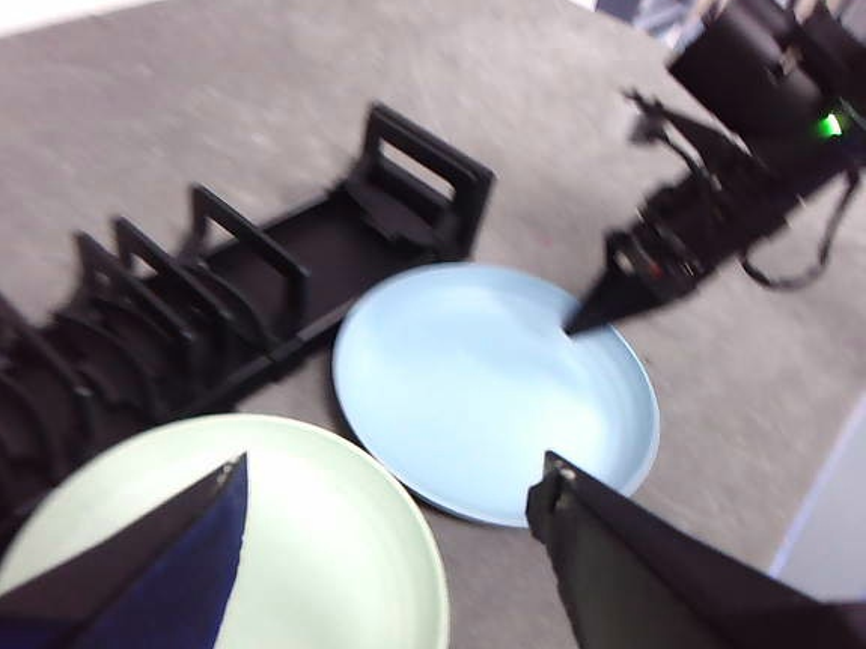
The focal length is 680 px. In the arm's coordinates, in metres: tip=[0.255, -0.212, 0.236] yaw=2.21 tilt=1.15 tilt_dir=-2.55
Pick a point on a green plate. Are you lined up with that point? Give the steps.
Green plate: pixel (311, 580)
Spot straight below the gripper: below the picture
Error right in the picture: about -0.018 m
Error up in the picture: about 0.085 m
Picture right, in the arm's axes = (cos(yaw), sin(yaw)) = (cos(2.21), sin(2.21)) = (-0.597, 0.803)
Picture up, in the arm's axes = (-sin(yaw), cos(yaw)) = (-0.803, -0.597)
Move = error right * picture right + error up * picture up = -0.018 * (-0.597, 0.803) + 0.085 * (-0.803, -0.597) = (-0.058, -0.065) m
Goal = tip + move = (0.255, -0.212) + (-0.058, -0.065) = (0.197, -0.277) m
Length of the move = sqrt((-0.058)^2 + (-0.065)^2) = 0.087 m
Lined up (within 0.02 m)? 0.087 >= 0.02, so no
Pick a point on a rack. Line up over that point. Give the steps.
Rack: pixel (205, 292)
Spot straight below the gripper: below the picture
Error right in the picture: about -0.089 m
Error up in the picture: about 0.213 m
Picture right, in the arm's axes = (cos(yaw), sin(yaw)) = (cos(2.21), sin(2.21)) = (-0.597, 0.803)
Picture up, in the arm's axes = (-sin(yaw), cos(yaw)) = (-0.803, -0.597)
Move = error right * picture right + error up * picture up = -0.089 * (-0.597, 0.803) + 0.213 * (-0.803, -0.597) = (-0.118, -0.199) m
Goal = tip + move = (0.255, -0.212) + (-0.118, -0.199) = (0.137, -0.411) m
Length of the move = sqrt((-0.118)^2 + (-0.199)^2) = 0.231 m
Lined up to begin with (within 0.02 m)? 0.231 >= 0.02, so no
